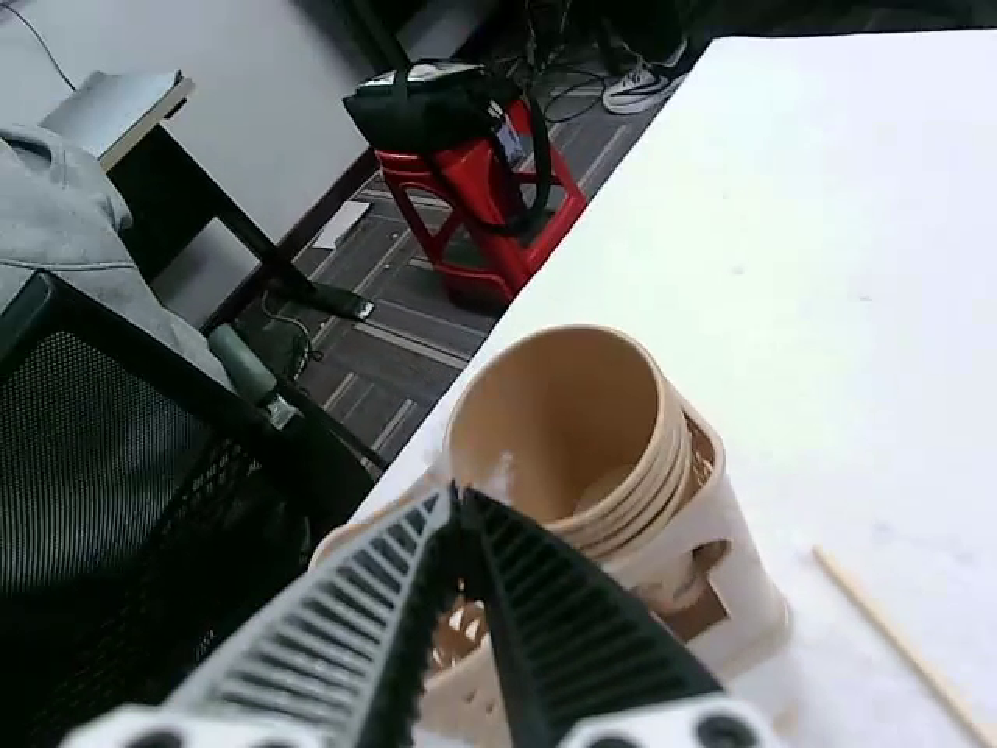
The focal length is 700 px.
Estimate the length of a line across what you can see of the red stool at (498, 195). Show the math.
Physical span: about 39.5 cm
Endpoints: (417, 241), (563, 159)
Span in pixels = sqrt((563 - 417)^2 + (241 - 159)^2) = 167 px
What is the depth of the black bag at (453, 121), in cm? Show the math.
Physical span: about 42.1 cm
Endpoints: (389, 73), (548, 193)
Span in pixels = sqrt((548 - 389)^2 + (193 - 73)^2) = 199 px
Distance from the camera = focal length * physical span / span in pixels = 700 * 42.1 / 199 = 148.1 cm
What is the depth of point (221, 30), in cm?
191.1
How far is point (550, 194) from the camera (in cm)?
169.2
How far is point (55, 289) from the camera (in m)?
0.523
